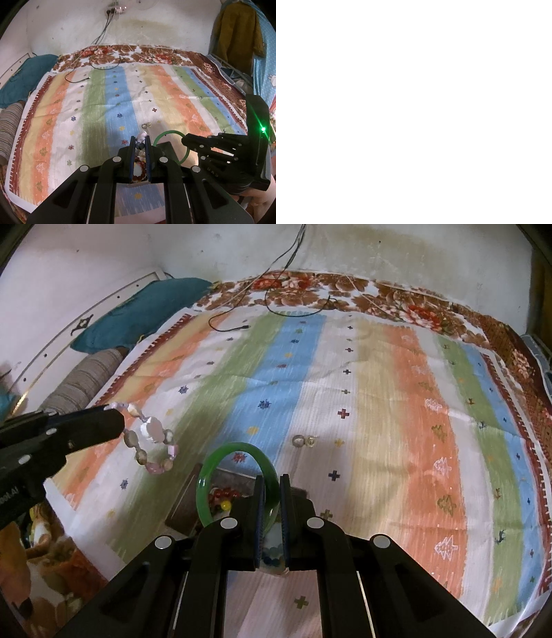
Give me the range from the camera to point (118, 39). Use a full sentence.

In camera coordinates, point (118, 39) has a depth of 31.0 inches.

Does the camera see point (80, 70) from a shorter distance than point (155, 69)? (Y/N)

Y

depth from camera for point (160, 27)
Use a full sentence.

From the lens, point (160, 27) is about 29.7 inches away.

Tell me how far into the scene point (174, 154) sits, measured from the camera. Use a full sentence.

Point (174, 154) sits 10.2 inches from the camera.

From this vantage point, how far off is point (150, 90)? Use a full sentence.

Seen from the camera, point (150, 90) lies at a depth of 20.4 inches.

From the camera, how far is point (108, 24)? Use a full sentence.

The camera's distance to point (108, 24) comes out to 25.8 inches.

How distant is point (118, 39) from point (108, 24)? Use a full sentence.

A straight line from point (108, 24) to point (118, 39) would be 6.9 inches long.

